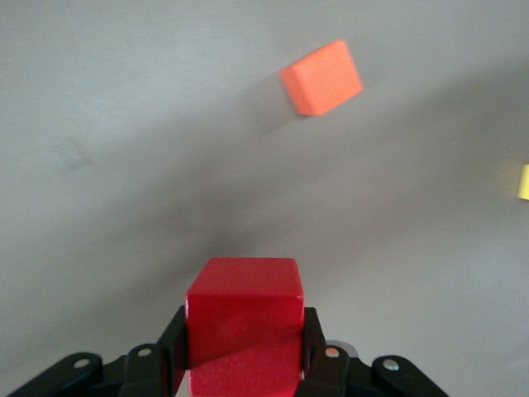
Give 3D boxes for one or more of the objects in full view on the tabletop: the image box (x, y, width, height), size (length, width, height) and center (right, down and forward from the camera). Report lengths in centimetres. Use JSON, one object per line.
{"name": "orange block", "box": [280, 40, 84, 75], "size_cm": [5.8, 5.1, 4.4], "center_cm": [5.2, -11.5, 31.1]}

